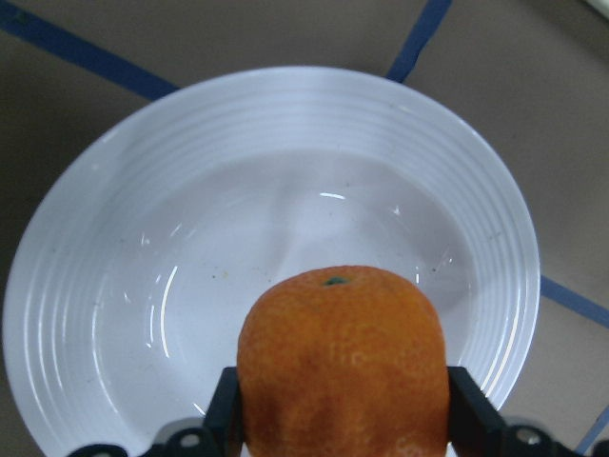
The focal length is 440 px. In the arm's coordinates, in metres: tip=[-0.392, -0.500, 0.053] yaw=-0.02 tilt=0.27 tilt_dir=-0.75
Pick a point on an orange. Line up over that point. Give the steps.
Orange: at (343, 375)
Going straight down, the gripper lands at: (307, 311)
Offset right in the image: about -0.006 m (as if seen from straight overhead; perspective puts the point's pixel right of the landing spot)
Offset up in the image: about 0.024 m (as if seen from straight overhead; perspective puts the point's pixel below the landing spot)
Image right, in the arm's axes = (cos(yaw), sin(yaw)) = (cos(-0.02), sin(-0.02)) = (1.000, -0.020)
Image up, in the arm's axes = (-sin(yaw), cos(yaw)) = (0.020, 1.000)
Move = offset right * image right + offset up * image up = -0.006 * (1.000, -0.020) + 0.024 * (0.020, 1.000) = (-0.006, 0.024) m
Target = tip + move = (-0.392, -0.500) + (-0.006, 0.024) = (-0.398, -0.476) m
Length of the move = sqrt((-0.006)^2 + 0.024^2) = 0.025 m
Lined up before moving (within 0.02 m)? 0.025 >= 0.02, so no
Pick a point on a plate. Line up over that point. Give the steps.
Plate: at (254, 178)
Going straight down, the gripper lands at: (307, 311)
Offset right in the image: about -0.024 m
Offset up in the image: about 0.072 m
Image right, in the arm's axes = (cos(yaw), sin(yaw)) = (cos(-0.02), sin(-0.02)) = (1.000, -0.020)
Image up, in the arm's axes = (-sin(yaw), cos(yaw)) = (0.020, 1.000)
Move = offset right * image right + offset up * image up = -0.024 * (1.000, -0.020) + 0.072 * (0.020, 1.000) = (-0.023, 0.072) m
Target = tip + move = (-0.392, -0.500) + (-0.023, 0.072) = (-0.415, -0.428) m
Length of the move = sqrt((-0.023)^2 + 0.072^2) = 0.076 m
Lined up before moving (within 0.02 m)? 0.076 >= 0.02, so no
